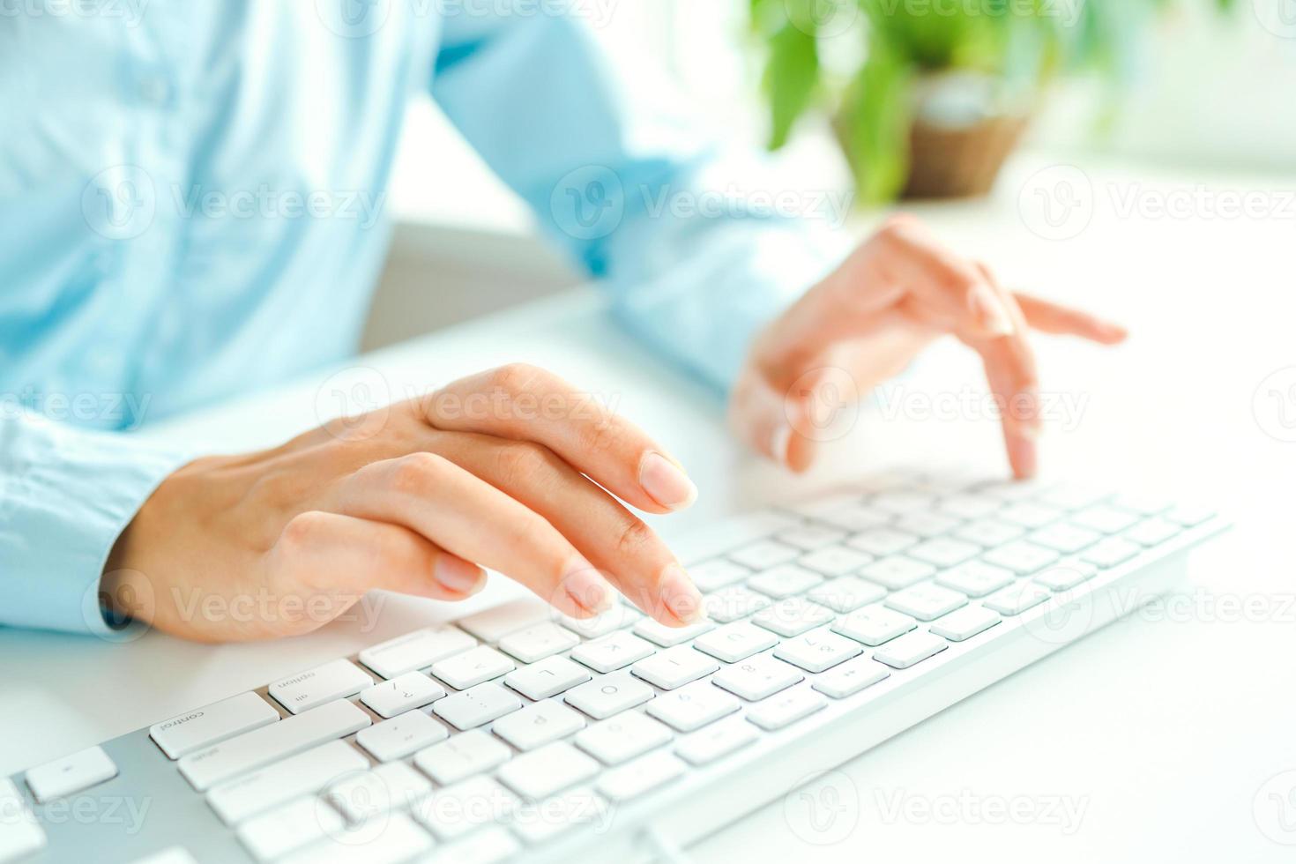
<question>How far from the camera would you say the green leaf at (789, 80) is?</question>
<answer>31.9 inches</answer>
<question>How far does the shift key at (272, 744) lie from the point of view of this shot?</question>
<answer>13.6 inches</answer>
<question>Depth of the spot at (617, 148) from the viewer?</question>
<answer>25.1 inches</answer>
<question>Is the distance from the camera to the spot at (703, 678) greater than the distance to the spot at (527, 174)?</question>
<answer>nope</answer>
